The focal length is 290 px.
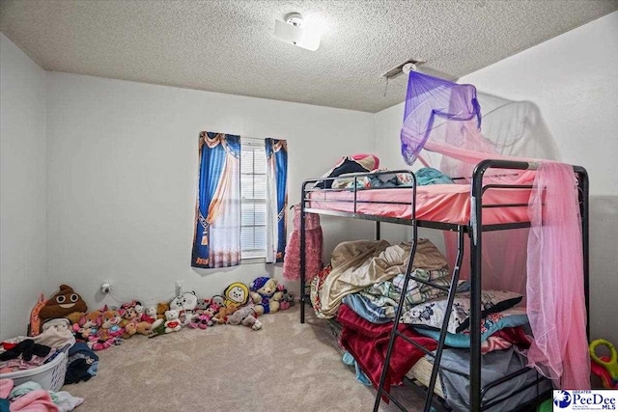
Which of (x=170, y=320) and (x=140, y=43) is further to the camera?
(x=170, y=320)

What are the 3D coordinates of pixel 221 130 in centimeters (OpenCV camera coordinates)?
(-104, -89, 340)

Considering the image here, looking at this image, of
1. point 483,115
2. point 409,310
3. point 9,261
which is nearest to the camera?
point 409,310

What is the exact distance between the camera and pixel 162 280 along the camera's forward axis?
124 inches

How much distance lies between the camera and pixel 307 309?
11.3 ft

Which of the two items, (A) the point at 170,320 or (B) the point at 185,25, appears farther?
(A) the point at 170,320

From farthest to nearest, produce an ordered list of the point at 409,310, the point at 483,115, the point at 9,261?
1. the point at 483,115
2. the point at 9,261
3. the point at 409,310

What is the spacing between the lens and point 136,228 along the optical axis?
3.08 metres

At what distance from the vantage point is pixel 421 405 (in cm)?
181

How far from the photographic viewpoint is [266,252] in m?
3.58

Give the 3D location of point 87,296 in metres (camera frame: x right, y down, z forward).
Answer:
(-2.24, 0.92, 2.90)

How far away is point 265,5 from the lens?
180 centimetres

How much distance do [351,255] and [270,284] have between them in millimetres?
1182

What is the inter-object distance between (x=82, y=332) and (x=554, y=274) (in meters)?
3.55

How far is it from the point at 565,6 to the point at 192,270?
386cm

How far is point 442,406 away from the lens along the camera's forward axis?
1529 mm

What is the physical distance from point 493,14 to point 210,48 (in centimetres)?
207

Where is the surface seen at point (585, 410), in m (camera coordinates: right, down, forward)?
(1.40, 1.04, 1.45)

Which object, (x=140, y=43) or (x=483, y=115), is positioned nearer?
(x=140, y=43)

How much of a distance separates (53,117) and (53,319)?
6.27 ft

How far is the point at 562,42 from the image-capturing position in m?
2.13

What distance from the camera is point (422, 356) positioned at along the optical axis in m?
1.65

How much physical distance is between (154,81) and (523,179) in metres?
3.39
